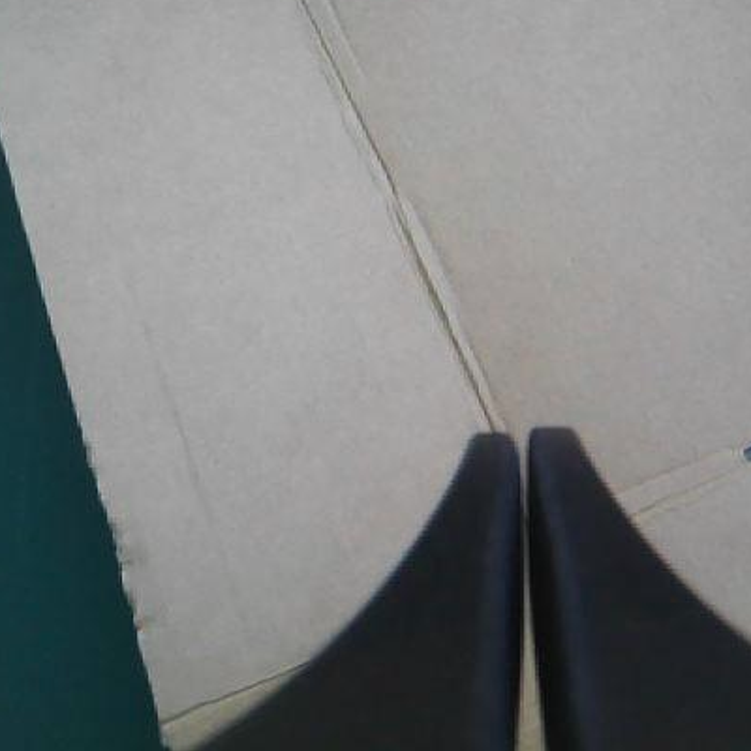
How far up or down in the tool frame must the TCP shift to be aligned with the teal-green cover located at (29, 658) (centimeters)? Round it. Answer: 12 centimeters down
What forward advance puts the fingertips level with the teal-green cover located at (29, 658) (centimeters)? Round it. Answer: 10 centimeters
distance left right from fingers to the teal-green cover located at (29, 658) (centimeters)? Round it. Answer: 13 centimeters to the left
